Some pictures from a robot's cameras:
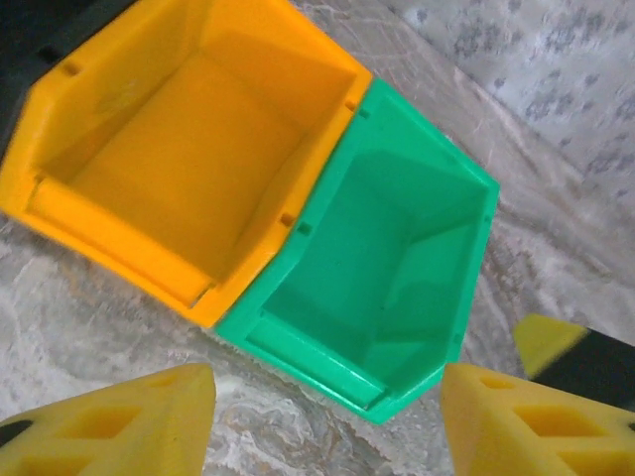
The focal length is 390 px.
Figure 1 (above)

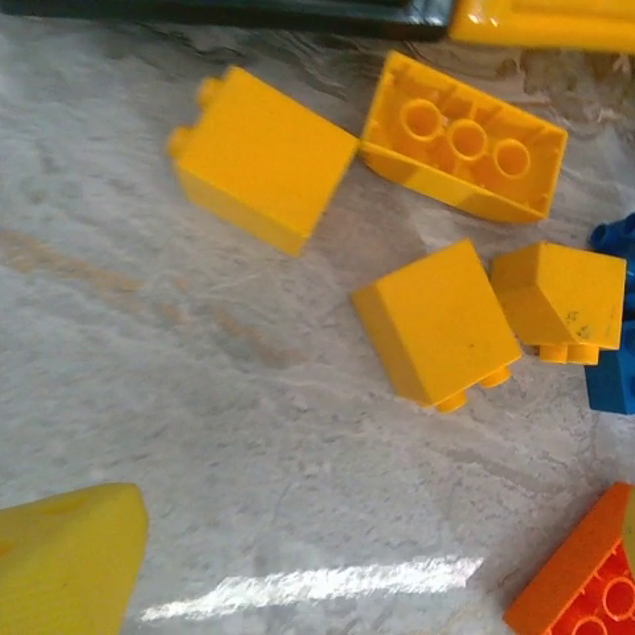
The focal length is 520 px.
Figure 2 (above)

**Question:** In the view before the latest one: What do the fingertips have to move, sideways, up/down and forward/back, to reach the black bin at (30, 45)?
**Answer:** left: 12.5 cm, then up: 7.5 cm, then forward: 11.1 cm

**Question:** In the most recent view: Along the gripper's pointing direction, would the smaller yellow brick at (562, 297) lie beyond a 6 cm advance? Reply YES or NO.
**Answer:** YES

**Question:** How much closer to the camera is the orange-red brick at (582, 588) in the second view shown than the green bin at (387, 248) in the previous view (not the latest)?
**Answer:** 15.1 cm

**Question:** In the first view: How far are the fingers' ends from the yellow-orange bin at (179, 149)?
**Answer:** 21.0 cm

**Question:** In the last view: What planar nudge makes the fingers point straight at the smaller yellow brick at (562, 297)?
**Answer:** right: 5.4 cm, then up: 1.0 cm

